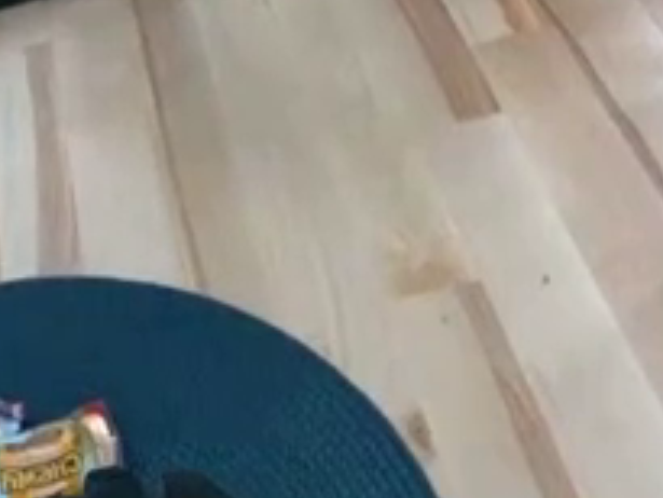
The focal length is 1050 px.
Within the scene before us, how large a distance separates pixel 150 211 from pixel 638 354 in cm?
23.6

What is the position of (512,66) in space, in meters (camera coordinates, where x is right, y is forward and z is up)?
(0.087, 0.588, 0.092)

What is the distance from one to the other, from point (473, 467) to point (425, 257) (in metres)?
0.11

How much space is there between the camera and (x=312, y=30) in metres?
0.62

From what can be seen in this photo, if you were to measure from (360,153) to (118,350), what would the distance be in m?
0.16

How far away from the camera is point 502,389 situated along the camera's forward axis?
1.524ft

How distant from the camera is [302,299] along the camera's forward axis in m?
0.50

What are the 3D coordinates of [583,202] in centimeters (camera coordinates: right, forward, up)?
(11.0, 52.6, 2.0)

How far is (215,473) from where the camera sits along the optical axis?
0.44 m

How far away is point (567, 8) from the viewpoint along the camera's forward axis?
61.3 centimetres

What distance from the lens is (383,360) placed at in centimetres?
47.7

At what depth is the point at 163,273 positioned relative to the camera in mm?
518

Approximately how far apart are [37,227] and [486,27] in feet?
0.86

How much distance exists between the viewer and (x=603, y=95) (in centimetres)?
57.0

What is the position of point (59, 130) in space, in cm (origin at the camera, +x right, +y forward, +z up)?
(-15.4, 59.2, 6.8)

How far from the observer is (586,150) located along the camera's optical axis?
0.55 meters

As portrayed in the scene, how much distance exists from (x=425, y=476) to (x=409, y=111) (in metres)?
0.21

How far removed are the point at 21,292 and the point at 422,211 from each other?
198 mm

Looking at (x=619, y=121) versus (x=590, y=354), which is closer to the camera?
(x=590, y=354)
